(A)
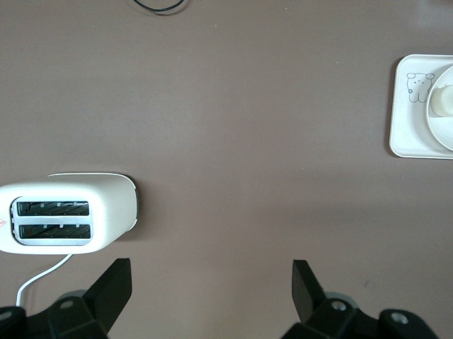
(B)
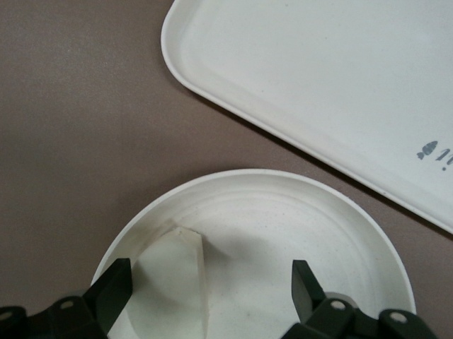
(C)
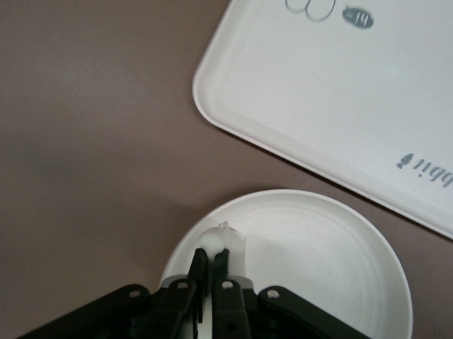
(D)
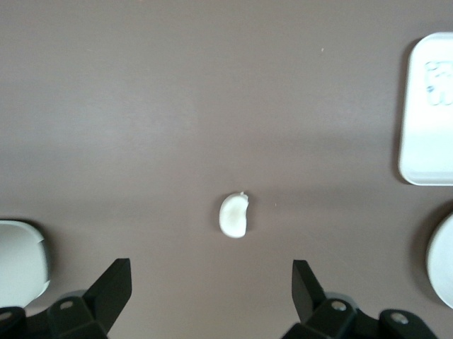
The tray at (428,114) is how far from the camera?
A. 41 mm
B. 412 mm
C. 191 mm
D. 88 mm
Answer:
B
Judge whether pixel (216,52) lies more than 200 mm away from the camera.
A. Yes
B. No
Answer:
A
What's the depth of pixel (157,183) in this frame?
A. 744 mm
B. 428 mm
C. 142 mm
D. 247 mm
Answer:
B
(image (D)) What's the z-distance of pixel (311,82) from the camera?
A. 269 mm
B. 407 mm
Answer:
B
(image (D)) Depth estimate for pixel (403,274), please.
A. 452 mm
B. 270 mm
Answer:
A
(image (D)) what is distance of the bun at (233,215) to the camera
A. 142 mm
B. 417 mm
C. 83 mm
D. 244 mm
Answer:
B
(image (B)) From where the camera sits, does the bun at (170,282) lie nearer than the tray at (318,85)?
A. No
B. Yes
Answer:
B
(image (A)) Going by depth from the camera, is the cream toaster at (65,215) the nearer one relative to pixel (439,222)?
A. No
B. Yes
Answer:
B
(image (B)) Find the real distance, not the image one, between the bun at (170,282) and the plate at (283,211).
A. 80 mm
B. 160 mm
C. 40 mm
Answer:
A
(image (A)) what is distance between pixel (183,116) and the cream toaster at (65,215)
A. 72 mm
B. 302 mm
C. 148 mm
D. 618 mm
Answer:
B
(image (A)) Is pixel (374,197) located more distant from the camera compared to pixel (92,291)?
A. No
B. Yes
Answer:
B
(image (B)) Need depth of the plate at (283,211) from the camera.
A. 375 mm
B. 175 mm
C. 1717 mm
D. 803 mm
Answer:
B
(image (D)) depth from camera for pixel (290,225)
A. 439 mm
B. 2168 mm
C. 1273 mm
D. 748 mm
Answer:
A
